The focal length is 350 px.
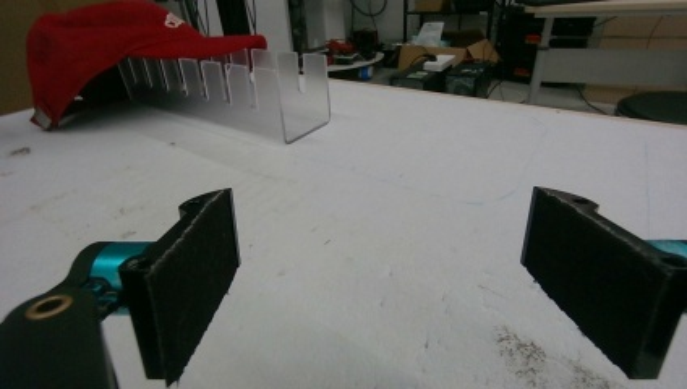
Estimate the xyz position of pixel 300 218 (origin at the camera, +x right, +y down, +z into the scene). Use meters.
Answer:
(-0.027, 0.015, 0.224)

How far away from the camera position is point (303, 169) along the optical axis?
0.279 m

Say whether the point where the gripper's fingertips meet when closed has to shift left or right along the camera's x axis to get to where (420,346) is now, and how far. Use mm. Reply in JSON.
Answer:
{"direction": "right", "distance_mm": 23}

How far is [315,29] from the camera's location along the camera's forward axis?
9.755 ft

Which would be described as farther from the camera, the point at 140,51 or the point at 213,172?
the point at 140,51

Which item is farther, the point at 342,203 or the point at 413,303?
the point at 342,203

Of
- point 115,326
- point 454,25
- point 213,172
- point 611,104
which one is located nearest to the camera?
point 115,326

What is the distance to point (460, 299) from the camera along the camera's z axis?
0.163 meters

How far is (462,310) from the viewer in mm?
157

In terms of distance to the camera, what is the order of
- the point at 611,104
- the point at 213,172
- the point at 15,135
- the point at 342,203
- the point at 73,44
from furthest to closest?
the point at 611,104
the point at 15,135
the point at 73,44
the point at 213,172
the point at 342,203

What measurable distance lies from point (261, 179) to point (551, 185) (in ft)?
0.676

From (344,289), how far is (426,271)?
43 mm

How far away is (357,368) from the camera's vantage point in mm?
137

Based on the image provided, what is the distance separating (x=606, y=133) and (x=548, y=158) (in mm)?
78

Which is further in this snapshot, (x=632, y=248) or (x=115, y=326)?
(x=115, y=326)

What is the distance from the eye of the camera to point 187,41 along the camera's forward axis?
1.275ft

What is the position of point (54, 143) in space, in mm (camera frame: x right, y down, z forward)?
(-302, -53, 365)

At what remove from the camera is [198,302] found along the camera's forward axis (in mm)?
75

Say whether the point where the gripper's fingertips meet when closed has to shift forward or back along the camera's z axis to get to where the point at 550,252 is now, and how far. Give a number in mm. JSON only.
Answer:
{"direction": "back", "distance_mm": 19}

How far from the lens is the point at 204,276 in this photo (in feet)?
0.261

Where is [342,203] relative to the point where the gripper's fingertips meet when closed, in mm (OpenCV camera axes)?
(-9, 0, 123)

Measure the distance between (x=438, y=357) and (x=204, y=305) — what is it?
3.92 inches

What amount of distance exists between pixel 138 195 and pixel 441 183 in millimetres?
222

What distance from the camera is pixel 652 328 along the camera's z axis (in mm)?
64

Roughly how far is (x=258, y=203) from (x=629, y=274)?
20.8cm

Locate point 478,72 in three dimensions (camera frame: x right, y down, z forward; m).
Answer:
(0.637, -0.574, 1.654)

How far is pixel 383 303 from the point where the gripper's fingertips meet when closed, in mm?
68
